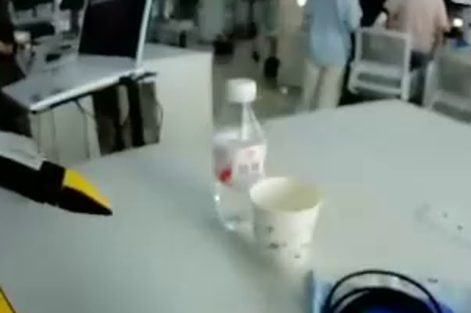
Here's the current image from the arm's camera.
1. Is the width of the paper cup smaller than 0.08 m? Write 1 for yes and 0 for no.
1
2. Image-space vertical direction needed to move the paper cup onto the plastic bottle: up or down?
up
